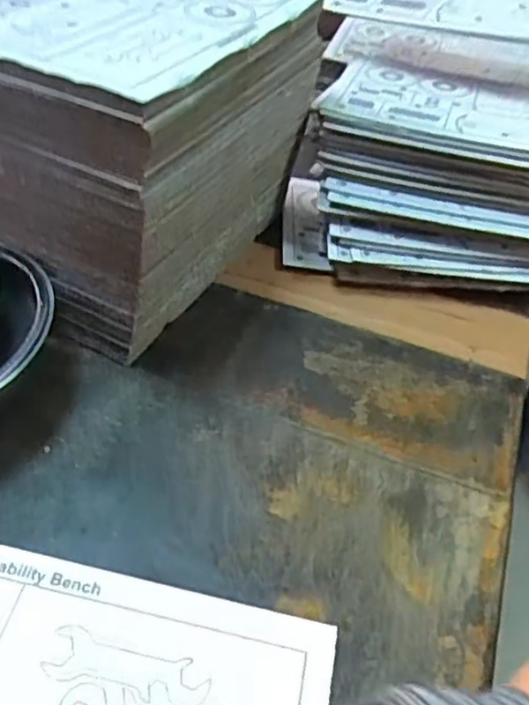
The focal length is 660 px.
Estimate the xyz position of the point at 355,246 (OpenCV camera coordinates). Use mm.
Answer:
(113, -132, 823)

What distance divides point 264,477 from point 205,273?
0.28 metres

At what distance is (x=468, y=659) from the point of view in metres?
0.54

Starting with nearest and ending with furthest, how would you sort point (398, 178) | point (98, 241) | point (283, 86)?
point (98, 241)
point (283, 86)
point (398, 178)

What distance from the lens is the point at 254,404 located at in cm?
69.5

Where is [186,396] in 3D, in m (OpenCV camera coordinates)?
(-0.082, 0.045, 0.696)

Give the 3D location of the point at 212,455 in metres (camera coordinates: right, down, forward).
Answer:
(-0.051, 0.100, 0.650)

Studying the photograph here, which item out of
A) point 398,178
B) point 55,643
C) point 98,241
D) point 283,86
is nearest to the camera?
point 55,643

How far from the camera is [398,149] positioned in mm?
815

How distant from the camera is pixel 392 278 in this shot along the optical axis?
84.4 centimetres

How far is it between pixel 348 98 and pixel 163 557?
614mm

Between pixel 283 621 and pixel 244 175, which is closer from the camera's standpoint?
pixel 283 621

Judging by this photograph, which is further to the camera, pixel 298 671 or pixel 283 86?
pixel 283 86

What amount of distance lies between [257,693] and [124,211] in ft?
1.27

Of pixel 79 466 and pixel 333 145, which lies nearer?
pixel 79 466

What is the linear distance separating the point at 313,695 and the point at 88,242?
436mm

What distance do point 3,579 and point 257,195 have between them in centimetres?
55.2

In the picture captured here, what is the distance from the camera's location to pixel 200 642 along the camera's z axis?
0.40 metres

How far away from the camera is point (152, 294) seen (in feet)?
2.24

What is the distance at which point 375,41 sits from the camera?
1170 mm

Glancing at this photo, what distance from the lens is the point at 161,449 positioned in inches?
25.54

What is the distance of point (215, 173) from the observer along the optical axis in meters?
0.68

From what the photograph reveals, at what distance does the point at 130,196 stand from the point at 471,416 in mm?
417
